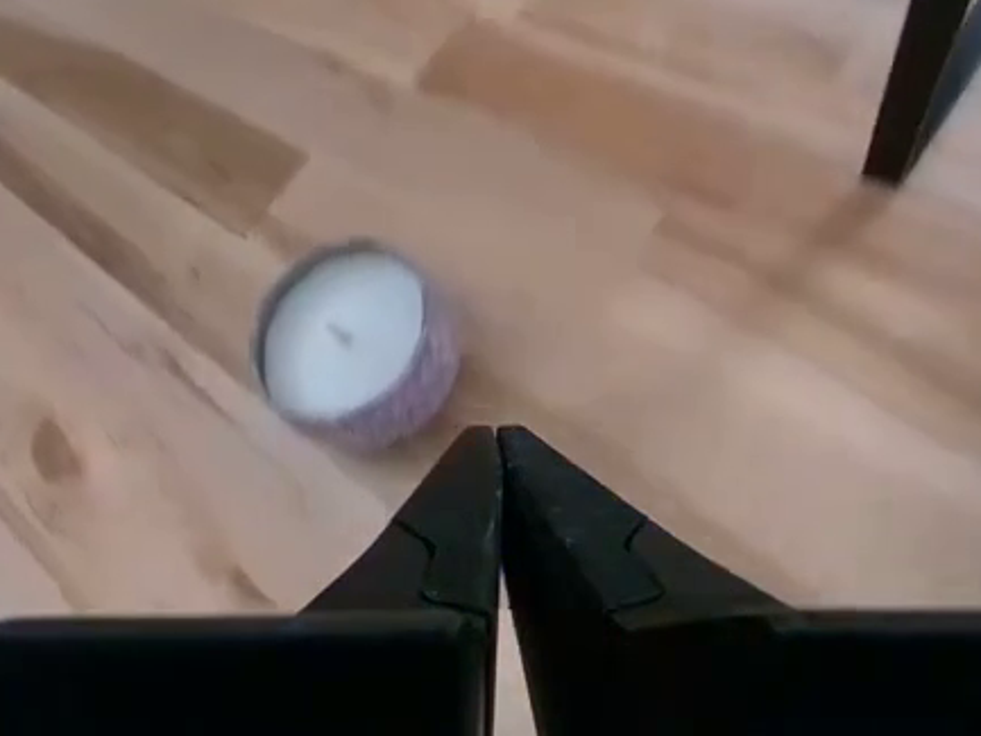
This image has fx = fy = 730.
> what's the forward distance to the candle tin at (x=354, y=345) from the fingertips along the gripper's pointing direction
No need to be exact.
That'd be 10 cm.
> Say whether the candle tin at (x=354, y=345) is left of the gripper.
yes
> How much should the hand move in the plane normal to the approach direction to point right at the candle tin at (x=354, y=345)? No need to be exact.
Move the gripper 3 cm to the left and 2 cm down.
